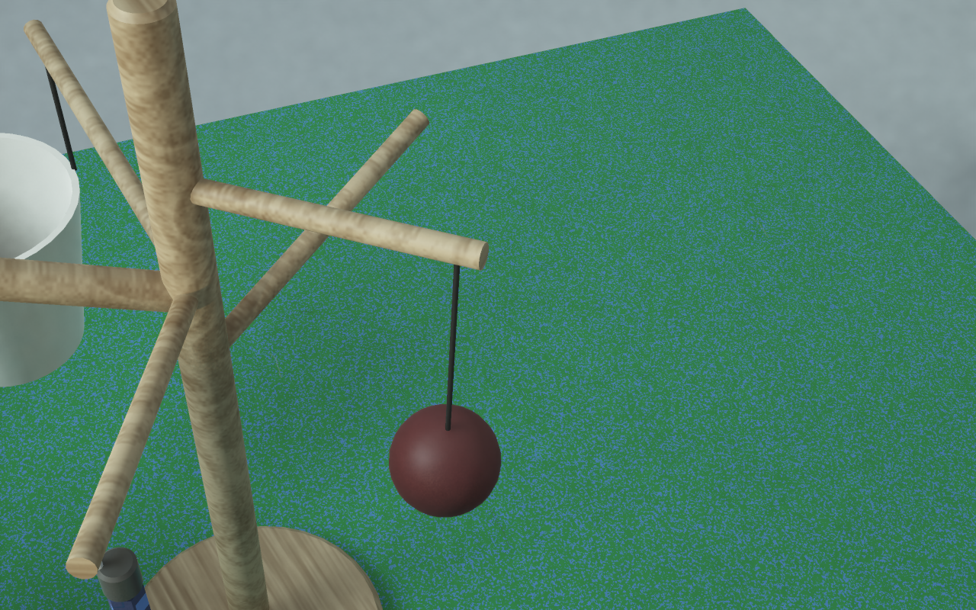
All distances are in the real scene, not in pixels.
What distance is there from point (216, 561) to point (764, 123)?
1.740 ft

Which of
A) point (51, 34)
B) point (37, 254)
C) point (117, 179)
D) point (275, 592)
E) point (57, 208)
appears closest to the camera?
point (117, 179)

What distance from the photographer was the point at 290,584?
0.60m

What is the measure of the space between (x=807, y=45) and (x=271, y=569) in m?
1.77

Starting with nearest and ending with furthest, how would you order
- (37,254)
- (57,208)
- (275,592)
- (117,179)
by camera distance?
(117,179) < (37,254) < (57,208) < (275,592)

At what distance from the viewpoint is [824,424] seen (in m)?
0.71

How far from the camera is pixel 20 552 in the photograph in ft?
2.04

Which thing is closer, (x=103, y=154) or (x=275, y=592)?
(x=103, y=154)

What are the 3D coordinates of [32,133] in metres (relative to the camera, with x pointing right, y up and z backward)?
(-0.705, 0.266, -1.851)

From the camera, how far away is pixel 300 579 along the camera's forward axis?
0.61 meters

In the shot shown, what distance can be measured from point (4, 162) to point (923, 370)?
54.1 cm

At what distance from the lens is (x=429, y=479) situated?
1.327ft

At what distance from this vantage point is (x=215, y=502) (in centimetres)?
48.3

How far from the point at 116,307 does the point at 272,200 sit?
0.07 metres

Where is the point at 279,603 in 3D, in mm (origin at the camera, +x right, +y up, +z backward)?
(-104, -149, -596)

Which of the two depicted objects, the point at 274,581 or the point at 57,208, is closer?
the point at 57,208

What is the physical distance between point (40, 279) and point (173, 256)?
1.65 inches

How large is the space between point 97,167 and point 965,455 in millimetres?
595

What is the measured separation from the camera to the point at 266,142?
857 millimetres

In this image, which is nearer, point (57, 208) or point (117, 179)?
point (117, 179)

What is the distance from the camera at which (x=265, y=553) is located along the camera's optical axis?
0.61 m

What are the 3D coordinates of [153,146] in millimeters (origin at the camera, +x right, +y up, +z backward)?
(-97, 46, -347)

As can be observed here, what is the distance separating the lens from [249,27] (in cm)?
207.3
